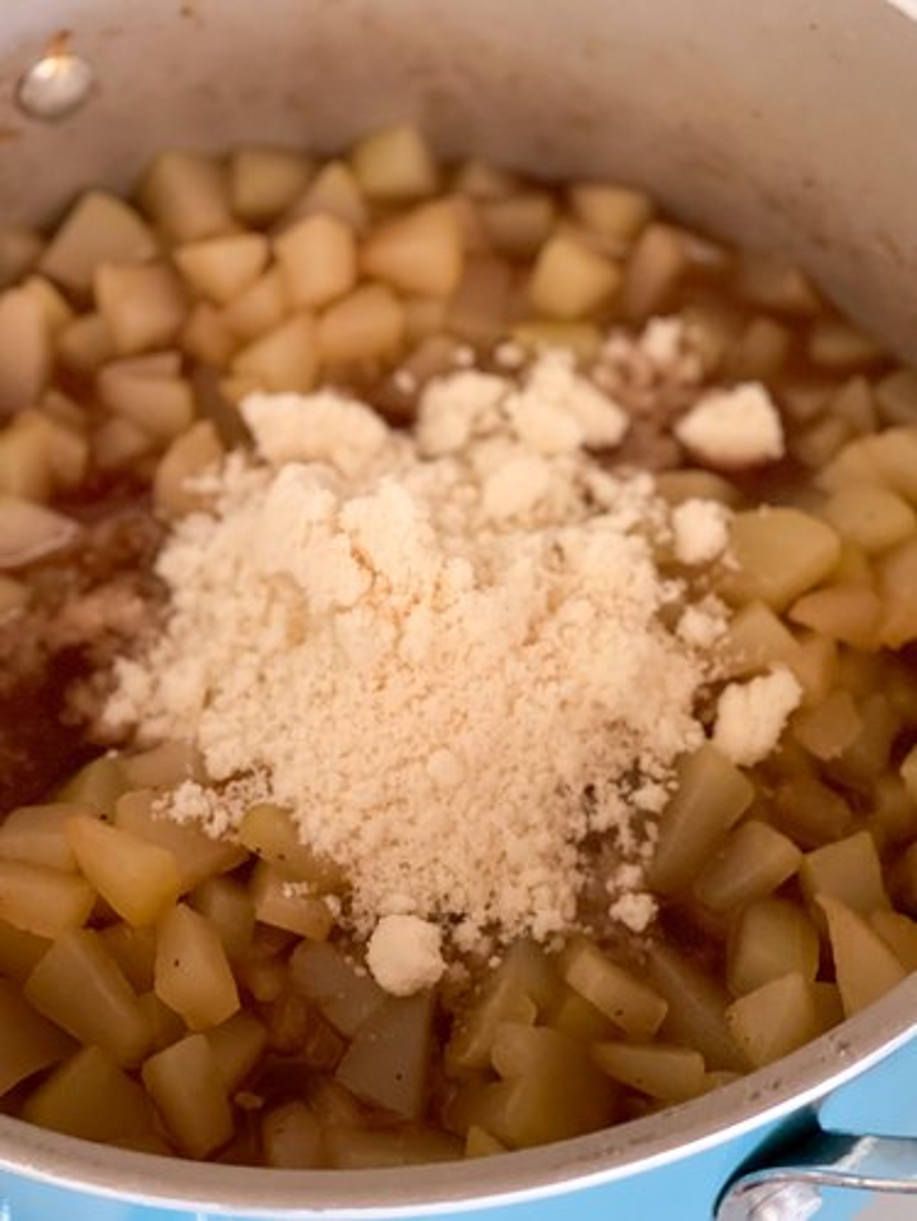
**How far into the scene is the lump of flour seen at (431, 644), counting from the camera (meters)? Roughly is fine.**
0.43 m

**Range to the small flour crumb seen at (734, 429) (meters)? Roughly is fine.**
0.48 m

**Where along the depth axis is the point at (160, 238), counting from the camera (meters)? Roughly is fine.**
0.51 m

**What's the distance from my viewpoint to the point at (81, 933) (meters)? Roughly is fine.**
0.41 m

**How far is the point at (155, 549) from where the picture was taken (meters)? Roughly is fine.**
0.47 m

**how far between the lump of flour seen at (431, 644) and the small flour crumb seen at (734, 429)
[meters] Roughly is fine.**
0.09 m

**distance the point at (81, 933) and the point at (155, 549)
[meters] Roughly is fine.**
0.08 m

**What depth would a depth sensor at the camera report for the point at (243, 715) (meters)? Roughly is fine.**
0.43 m

